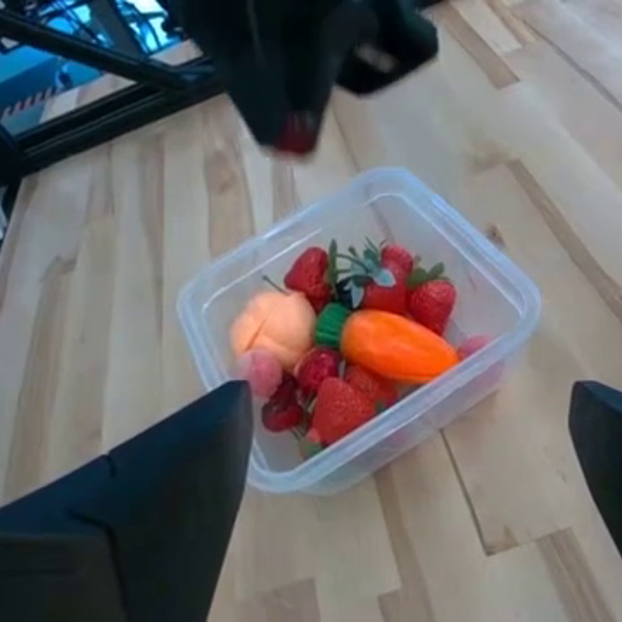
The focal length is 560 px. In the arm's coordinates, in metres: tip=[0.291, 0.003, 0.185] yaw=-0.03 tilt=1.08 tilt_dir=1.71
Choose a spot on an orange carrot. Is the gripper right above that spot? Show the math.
Orange carrot: pixel (382, 339)
Spot straight below the gripper: (526, 616)
Gap right in the image ~ -0.054 m
Gap up in the image ~ 0.137 m
Image right, in the arm's axes = (cos(yaw), sin(yaw)) = (cos(-0.03), sin(-0.03)) = (1.000, -0.030)
Image up, in the arm's axes = (-sin(yaw), cos(yaw)) = (0.030, 1.000)
Move = gap right * image right + gap up * image up = -0.054 * (1.000, -0.030) + 0.137 * (0.030, 1.000) = (-0.050, 0.139) m
Target = tip + move = (0.291, 0.003) + (-0.050, 0.139) = (0.241, 0.142) m
Length of the move = sqrt((-0.050)**2 + 0.139**2) = 0.148 m
Lined up (within 0.02 m)? 0.148 >= 0.02, so no
